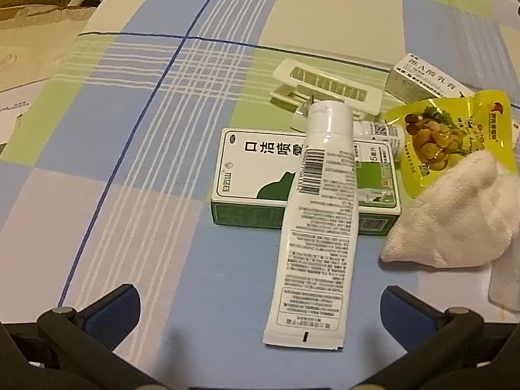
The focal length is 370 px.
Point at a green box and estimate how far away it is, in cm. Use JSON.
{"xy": [258, 168], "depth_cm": 22.4}
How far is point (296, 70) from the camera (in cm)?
27.8
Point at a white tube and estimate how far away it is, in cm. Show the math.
Location: (320, 215)
Opposite edges: (302, 347), (343, 104)
Apparent size = sqrt((343 - 302)**2 + (347 - 104)**2) = 246 px
Real size ~ 14.1 cm
Distance = focal length * real size / apparent size = 370 * 14.1 / 246 = 21.2 cm
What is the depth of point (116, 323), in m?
0.117
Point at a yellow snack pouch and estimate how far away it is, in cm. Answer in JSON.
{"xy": [444, 130], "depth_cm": 26.1}
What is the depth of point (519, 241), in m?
0.197
